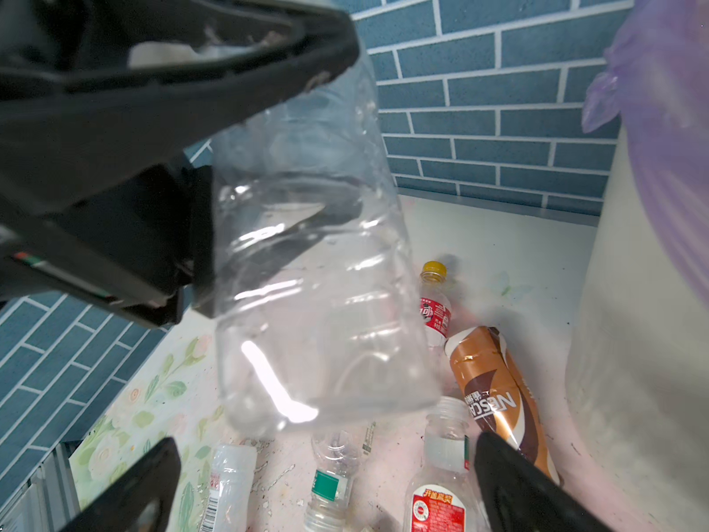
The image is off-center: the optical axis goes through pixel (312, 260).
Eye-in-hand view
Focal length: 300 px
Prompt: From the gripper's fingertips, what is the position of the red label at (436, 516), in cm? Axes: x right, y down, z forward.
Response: [9.4, 13.3, 15.4]

